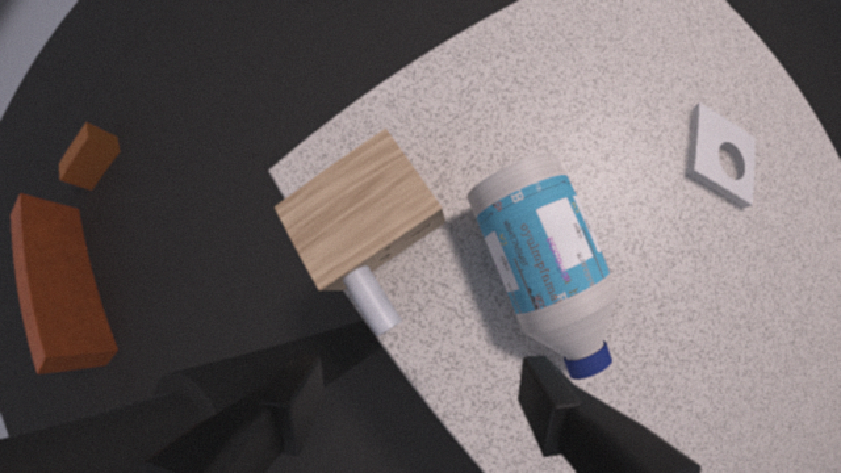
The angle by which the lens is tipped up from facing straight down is 11°.
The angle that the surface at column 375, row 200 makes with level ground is 0°.
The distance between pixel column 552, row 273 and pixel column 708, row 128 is 222 mm.
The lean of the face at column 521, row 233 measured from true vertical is 60°.
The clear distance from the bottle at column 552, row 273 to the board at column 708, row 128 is 127 mm.
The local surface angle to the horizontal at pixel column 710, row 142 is 0°.
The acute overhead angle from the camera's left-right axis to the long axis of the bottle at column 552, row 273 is 68°.
